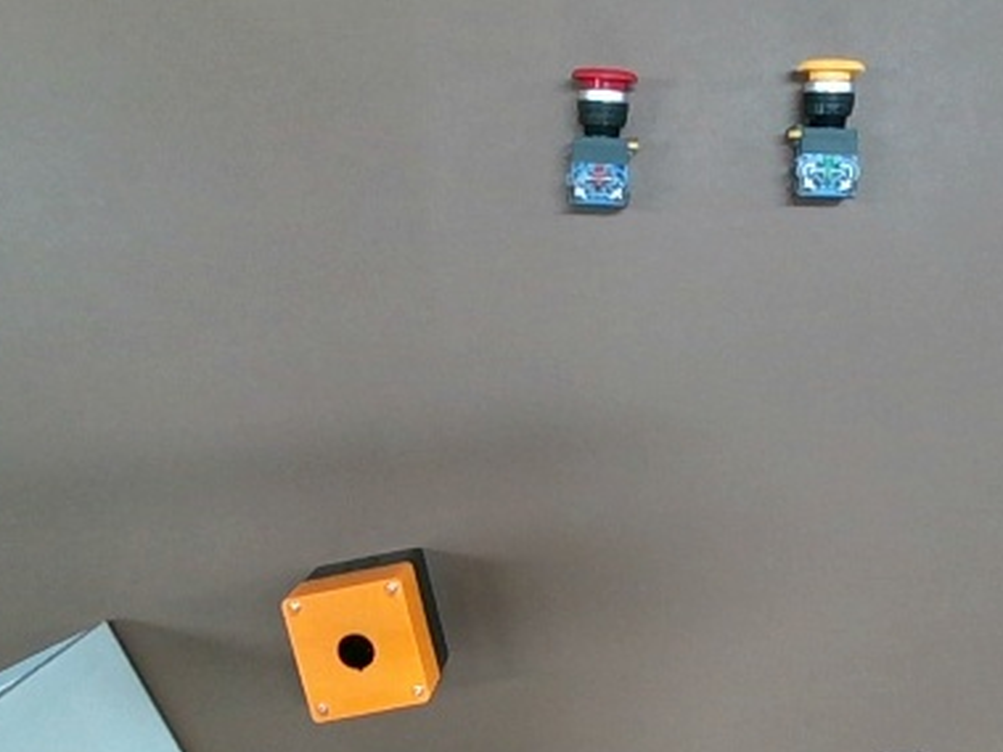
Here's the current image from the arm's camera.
Query: Does the width of the orange box @ (369,650) exceed 4 centimeters? Answer in JSON.
Result: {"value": true}
Query: depth of the orange box @ (369,650)
[centimetres] Answer in JSON.
Result: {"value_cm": 60.4}
